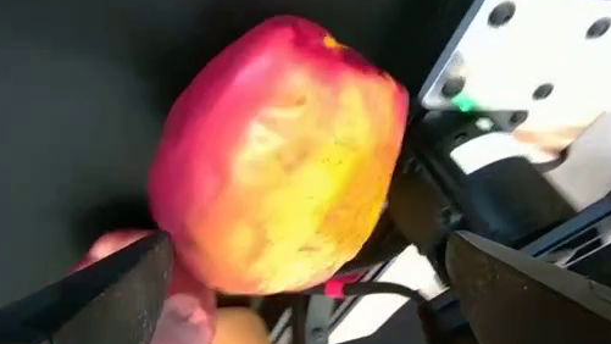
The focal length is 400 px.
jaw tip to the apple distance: 0.031 m
